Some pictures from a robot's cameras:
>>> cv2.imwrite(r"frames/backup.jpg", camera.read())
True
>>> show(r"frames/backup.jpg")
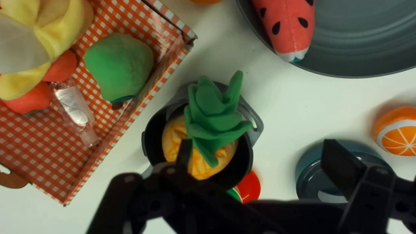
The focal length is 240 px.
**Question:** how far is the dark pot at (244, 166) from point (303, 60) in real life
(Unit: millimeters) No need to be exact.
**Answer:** 122 mm

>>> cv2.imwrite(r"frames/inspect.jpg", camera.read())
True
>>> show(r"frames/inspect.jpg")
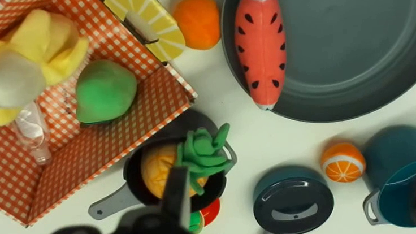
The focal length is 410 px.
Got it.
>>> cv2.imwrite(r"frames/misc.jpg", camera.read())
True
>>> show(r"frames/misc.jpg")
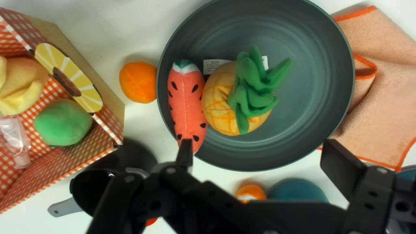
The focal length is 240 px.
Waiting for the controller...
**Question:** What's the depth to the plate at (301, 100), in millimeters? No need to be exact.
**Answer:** 342 mm

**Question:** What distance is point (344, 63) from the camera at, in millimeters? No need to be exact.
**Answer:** 288 mm

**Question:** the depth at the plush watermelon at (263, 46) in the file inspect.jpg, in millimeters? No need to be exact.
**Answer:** 428 mm

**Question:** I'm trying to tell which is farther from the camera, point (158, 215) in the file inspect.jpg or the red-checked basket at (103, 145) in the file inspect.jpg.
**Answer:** the red-checked basket at (103, 145) in the file inspect.jpg

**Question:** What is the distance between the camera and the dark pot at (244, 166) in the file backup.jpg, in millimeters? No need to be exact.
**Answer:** 249 mm

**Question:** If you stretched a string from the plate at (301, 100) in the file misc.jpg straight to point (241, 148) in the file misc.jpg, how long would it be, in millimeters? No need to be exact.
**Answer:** 115 mm

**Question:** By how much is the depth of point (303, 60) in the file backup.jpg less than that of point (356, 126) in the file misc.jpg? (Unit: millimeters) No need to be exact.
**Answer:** 88 mm

